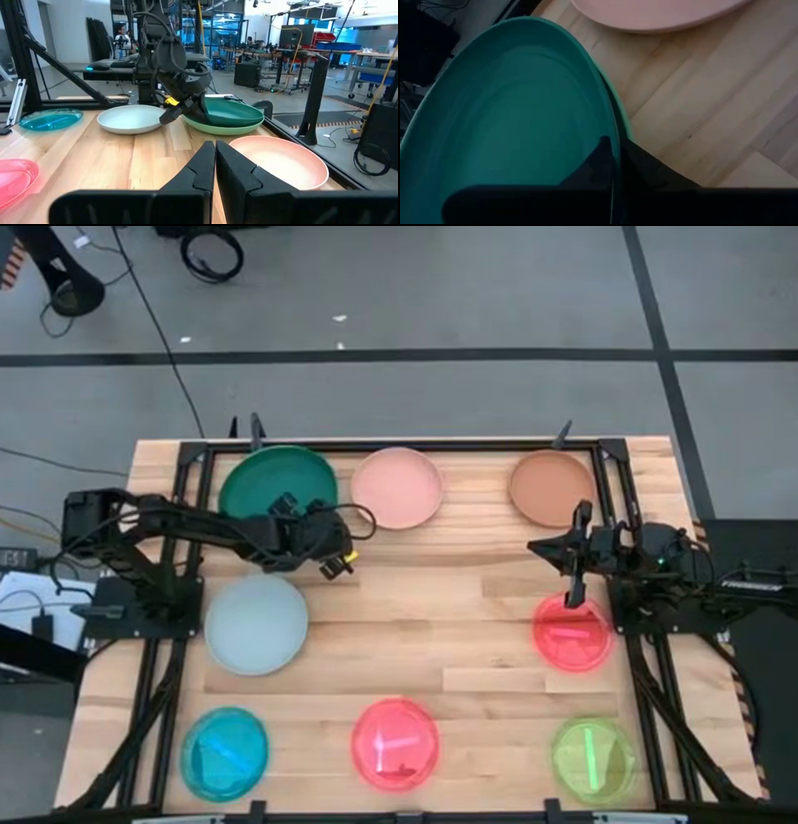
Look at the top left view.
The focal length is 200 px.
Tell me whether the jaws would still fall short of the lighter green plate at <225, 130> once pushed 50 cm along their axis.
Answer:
No.
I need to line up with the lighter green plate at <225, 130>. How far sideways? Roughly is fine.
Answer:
Right: 6 cm.
